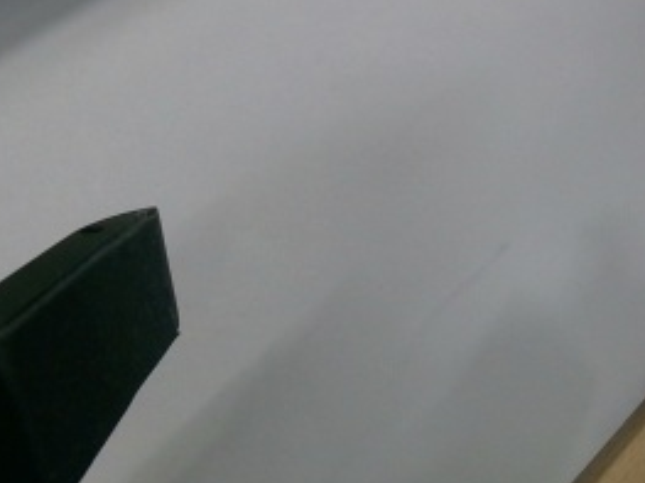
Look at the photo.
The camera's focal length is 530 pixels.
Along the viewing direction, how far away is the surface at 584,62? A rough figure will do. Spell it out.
one hundred forty-eight millimetres
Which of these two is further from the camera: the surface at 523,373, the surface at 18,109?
the surface at 18,109
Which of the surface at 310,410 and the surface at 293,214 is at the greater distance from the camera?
the surface at 293,214
